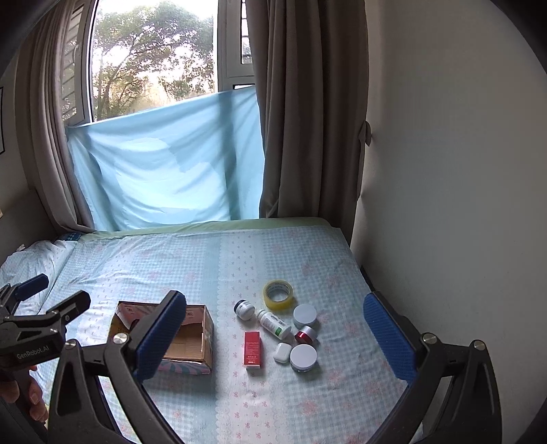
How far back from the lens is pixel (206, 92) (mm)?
857 millimetres, roughly.

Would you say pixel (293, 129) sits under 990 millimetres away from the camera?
Yes

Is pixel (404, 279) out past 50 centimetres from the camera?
Yes

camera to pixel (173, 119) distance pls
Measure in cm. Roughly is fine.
Around 88 centimetres.

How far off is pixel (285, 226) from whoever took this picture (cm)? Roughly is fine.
The camera is 97 centimetres from pixel (285, 226).

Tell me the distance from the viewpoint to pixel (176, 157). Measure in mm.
1003 millimetres or so.

